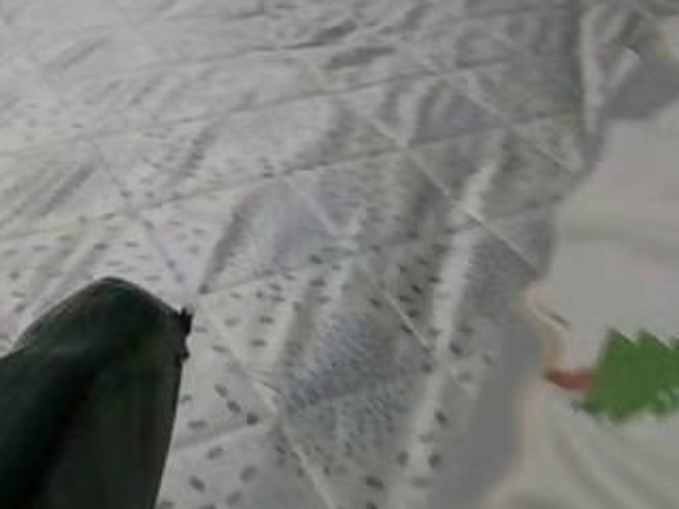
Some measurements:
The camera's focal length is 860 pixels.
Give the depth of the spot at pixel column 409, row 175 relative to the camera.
606 mm
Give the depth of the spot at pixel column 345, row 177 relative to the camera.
603 mm
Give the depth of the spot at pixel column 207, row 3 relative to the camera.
852 mm
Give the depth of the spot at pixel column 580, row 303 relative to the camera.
312 mm
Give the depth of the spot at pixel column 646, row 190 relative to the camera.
344 mm
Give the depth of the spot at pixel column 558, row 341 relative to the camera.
302 mm
